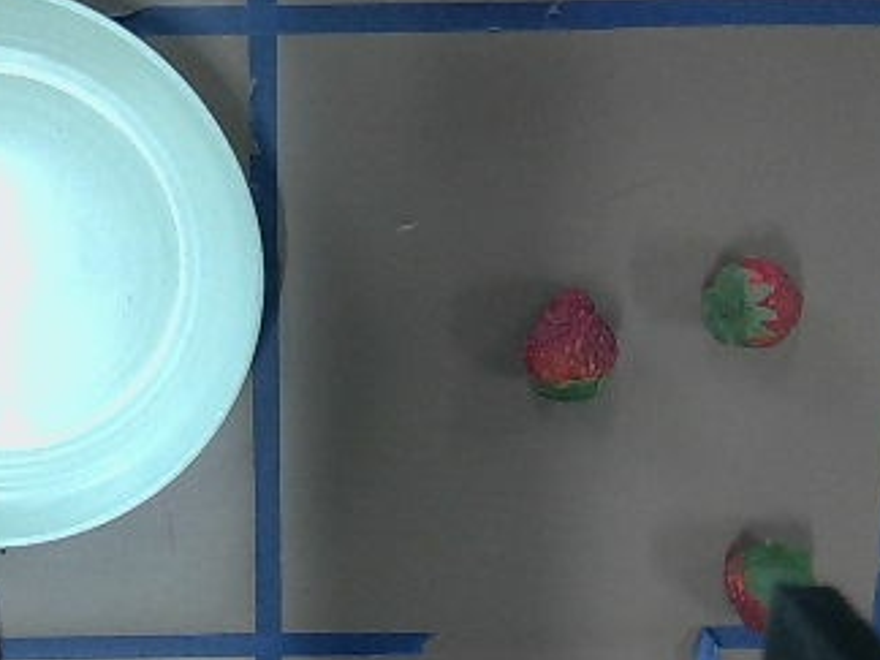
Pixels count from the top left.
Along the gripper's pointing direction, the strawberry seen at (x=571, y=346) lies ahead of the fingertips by 279 millimetres.
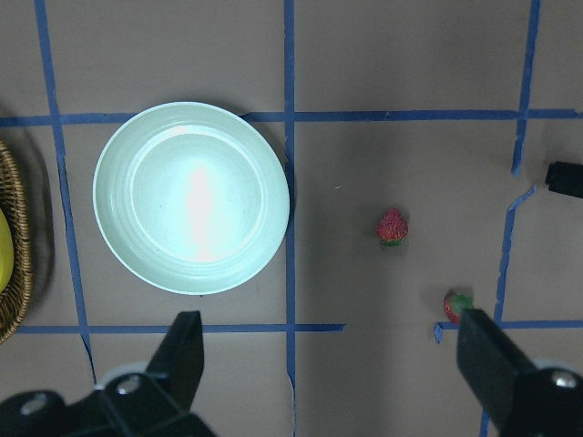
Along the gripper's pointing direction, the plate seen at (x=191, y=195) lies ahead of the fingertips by 291 millimetres.
